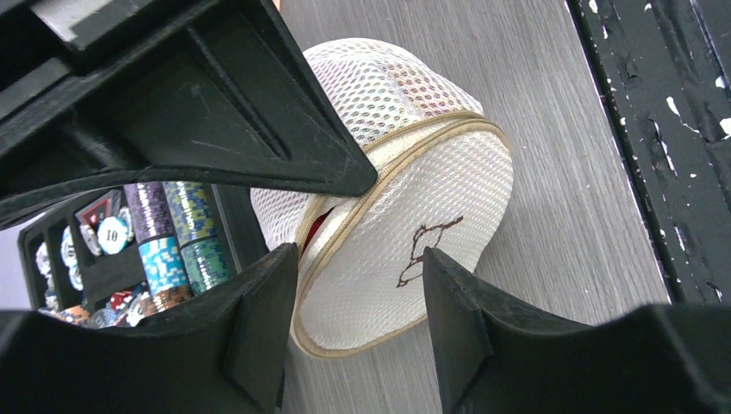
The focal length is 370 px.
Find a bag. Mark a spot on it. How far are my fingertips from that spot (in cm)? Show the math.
Where the fingertips would meet: pixel (359, 254), depth ≈ 14.9 cm
Bag: pixel (433, 204), depth ≈ 17.6 cm
Ahead = object depth - fingertip depth = 17.6 - 14.9 = 2.7 cm
Right of the fingertips ≈ 3.4 cm
Down from the fingertips ≈ -2.0 cm
Total distance = sqrt(ahead^2 + right^2 + down^2) = sqrt(2.7^2 + 3.4^2 + (-2.0)^2) = 4.8 cm
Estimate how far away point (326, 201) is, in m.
0.146
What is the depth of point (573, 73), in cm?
27.6
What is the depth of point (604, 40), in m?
0.268
